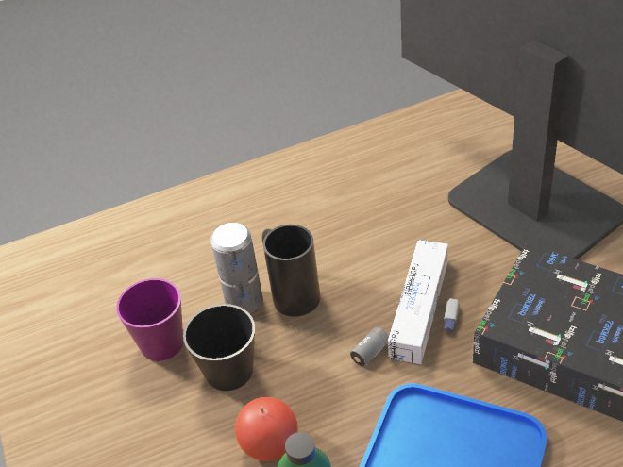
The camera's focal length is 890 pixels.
1. i need the depth for the monitor located at (550, 72)
Measure in centimetres. No need to be exact.
around 112 cm
2. If I drew a straight line from the box located at (580, 334) to the mug located at (294, 273), how long would it be (centimetres)? No need to be exact.
around 36 cm
3. Okay, the box located at (580, 334) versus pixel (204, 235): which one's closer to the camera?
the box located at (580, 334)
4. what depth is pixel (489, 27) at
Measure in centimetres. No need to be exact.
around 121 cm
5. Need depth of the battery located at (369, 346) from the camera. Measure in centimetres. No need to be exact.
around 114 cm
6. Between pixel (80, 89) and pixel (416, 392), what's closest to the camera?
pixel (416, 392)
